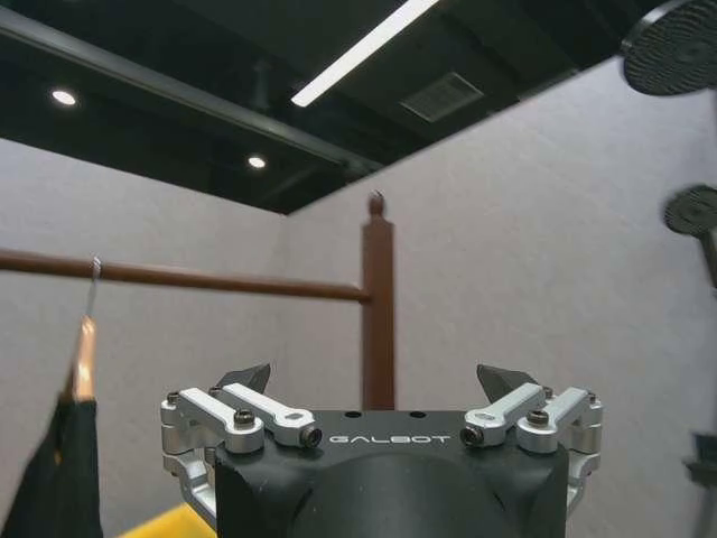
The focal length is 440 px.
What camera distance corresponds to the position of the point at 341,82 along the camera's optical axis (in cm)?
401.1

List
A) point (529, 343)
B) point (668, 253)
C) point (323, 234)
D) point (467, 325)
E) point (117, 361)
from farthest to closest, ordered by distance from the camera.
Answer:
point (323, 234)
point (117, 361)
point (467, 325)
point (529, 343)
point (668, 253)

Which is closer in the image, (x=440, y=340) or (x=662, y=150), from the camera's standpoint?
(x=662, y=150)

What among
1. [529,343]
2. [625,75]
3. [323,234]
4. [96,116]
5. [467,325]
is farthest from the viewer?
[96,116]

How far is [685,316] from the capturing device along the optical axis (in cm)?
101.7

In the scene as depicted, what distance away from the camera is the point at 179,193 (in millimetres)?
2164

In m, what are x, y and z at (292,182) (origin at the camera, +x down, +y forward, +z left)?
(-1.138, 5.584, 0.767)

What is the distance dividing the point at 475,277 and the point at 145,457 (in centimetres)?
160.2

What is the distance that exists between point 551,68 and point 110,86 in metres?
4.235

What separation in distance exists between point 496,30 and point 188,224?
2.758 metres

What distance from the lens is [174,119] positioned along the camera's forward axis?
516.5cm

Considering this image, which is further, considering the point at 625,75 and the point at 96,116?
the point at 96,116

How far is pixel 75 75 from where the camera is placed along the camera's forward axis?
14.165ft

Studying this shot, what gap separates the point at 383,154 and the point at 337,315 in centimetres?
380.8

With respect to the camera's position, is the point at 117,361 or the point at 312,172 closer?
the point at 117,361

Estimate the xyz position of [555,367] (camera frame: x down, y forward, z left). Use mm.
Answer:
(271, 1235, -571)

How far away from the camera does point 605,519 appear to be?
1075 mm

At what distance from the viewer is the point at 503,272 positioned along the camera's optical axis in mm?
1416

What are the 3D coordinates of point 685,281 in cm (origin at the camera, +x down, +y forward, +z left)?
(2.5, 102.8, -78.6)

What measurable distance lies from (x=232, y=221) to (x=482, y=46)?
2.541m

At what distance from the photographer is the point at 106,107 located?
4967 millimetres

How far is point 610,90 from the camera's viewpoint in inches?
48.76

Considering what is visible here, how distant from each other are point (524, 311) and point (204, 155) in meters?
5.246
